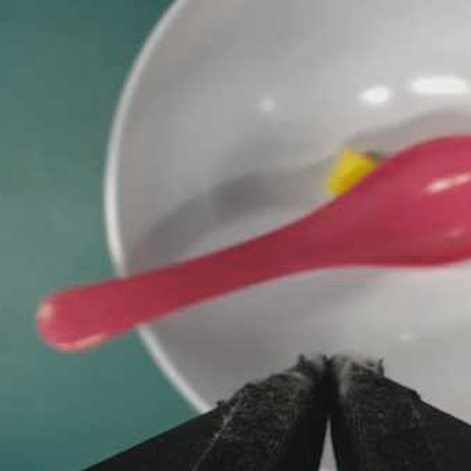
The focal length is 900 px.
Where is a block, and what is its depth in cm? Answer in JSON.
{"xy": [350, 170], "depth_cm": 28.8}
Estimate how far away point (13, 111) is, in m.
0.32
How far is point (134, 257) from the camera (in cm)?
26.1
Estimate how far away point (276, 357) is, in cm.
28.5
